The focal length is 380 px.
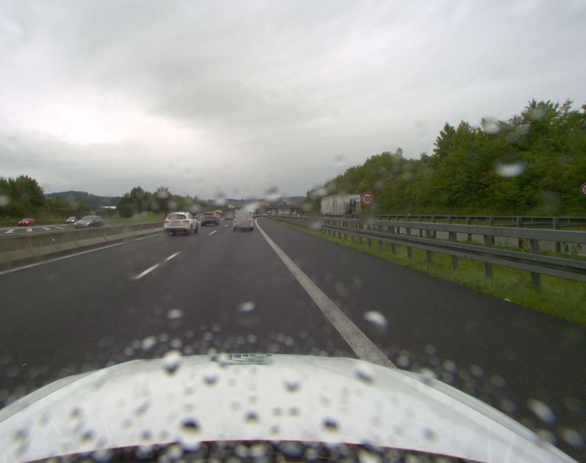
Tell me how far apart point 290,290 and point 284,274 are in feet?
5.99

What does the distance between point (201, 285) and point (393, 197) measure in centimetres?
5602

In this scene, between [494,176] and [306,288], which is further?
[494,176]

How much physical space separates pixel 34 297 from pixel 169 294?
8.14 feet

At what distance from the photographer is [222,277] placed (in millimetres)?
8893

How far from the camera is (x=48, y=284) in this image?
7695 mm

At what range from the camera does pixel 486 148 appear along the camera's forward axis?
3900cm

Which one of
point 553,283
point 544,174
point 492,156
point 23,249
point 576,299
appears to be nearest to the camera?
point 576,299

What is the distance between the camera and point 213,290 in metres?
7.52

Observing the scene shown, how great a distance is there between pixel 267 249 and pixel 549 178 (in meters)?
25.4

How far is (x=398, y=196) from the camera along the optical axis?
5929cm

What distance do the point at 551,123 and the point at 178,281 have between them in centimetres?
4135

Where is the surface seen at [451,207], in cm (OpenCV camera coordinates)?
(1668, -264, 4425)

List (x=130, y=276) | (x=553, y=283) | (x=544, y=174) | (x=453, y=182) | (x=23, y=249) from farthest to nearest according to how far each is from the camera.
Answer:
(x=453, y=182) > (x=544, y=174) > (x=23, y=249) > (x=553, y=283) > (x=130, y=276)

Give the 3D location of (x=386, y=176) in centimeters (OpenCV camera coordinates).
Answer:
(1664, -1018, 7357)

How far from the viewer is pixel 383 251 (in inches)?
602

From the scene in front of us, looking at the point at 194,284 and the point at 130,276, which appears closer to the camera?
the point at 194,284

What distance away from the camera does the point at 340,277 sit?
9.09m

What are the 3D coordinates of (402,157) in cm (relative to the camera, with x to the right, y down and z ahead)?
(1942, -1360, 7331)

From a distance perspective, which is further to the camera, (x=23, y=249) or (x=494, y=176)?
(x=494, y=176)

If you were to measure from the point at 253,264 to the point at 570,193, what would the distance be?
27.7 meters

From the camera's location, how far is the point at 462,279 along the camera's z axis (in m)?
8.87

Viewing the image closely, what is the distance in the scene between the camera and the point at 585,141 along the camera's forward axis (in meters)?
30.1
